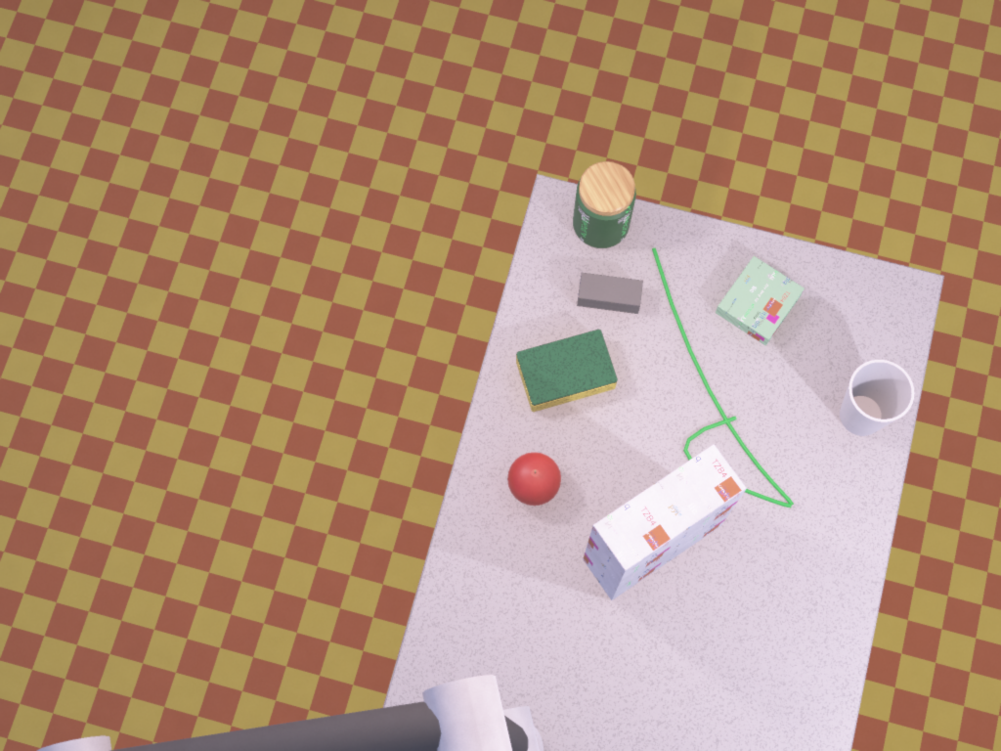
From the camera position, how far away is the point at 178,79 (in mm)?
2827

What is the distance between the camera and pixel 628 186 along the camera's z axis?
6.237 ft

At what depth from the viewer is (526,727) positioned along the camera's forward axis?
1.67m

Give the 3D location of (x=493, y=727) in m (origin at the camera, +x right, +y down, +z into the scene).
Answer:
(-0.006, 0.300, 1.302)

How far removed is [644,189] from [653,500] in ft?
3.86

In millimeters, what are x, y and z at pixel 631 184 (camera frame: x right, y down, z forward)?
(163, -238, 1902)

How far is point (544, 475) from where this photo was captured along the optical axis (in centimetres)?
184.9

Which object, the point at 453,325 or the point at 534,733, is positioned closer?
the point at 534,733

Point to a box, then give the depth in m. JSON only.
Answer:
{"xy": [662, 521], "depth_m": 1.686}

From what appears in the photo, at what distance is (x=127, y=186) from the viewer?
2761 millimetres

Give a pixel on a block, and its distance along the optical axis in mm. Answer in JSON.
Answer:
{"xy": [610, 292], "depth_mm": 1952}

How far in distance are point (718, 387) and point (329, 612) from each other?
893mm

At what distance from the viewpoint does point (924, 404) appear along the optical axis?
8.675 feet

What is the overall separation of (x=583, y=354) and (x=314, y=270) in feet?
3.01

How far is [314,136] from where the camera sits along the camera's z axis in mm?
2793

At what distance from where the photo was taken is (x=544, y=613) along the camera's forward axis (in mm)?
1858

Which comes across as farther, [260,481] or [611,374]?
[260,481]

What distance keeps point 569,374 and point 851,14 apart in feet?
4.30

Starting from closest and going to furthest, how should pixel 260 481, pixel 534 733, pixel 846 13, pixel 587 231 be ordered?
pixel 534 733 → pixel 587 231 → pixel 260 481 → pixel 846 13
